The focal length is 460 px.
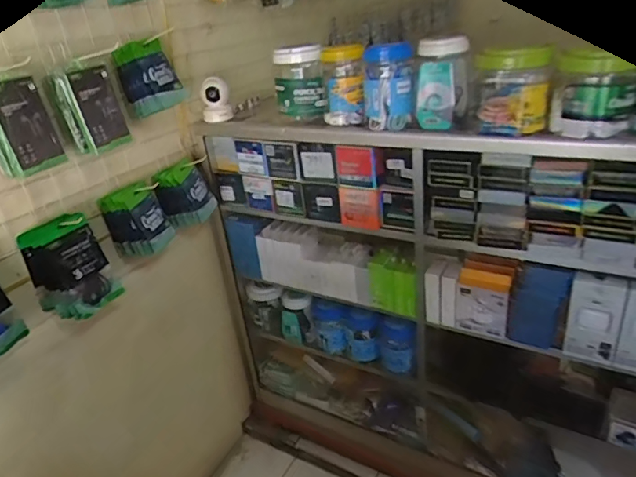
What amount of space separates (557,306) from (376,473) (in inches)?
37.56

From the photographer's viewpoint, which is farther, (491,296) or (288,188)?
(288,188)

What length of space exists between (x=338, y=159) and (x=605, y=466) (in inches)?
36.83

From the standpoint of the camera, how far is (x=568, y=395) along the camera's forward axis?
1.084 metres

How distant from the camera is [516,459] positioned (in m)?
1.183

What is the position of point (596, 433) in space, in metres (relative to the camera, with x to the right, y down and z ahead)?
(0.637, 0.446, 1.064)

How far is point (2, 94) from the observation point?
0.794m

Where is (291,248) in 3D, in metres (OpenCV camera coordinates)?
(-0.071, 0.026, 1.240)

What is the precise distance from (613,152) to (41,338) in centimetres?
121.8

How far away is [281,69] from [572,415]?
42.35 inches

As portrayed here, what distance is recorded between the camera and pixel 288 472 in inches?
67.05

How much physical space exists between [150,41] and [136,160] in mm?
292

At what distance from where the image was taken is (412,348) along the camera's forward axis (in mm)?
1222

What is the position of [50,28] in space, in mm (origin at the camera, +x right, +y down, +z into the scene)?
(-544, -427, 944)

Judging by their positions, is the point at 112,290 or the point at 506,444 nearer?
the point at 112,290

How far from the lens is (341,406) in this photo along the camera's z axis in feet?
4.942

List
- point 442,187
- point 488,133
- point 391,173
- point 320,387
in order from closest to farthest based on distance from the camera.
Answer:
point 488,133 < point 442,187 < point 391,173 < point 320,387

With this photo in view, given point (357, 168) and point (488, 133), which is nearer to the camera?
point (488, 133)

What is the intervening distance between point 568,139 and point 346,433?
3.970 feet

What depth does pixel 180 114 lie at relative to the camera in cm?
134.0

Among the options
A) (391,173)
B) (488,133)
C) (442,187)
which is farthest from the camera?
(391,173)

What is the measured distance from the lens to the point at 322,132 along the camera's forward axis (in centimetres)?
106.8

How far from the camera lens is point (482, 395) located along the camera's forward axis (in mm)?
1157
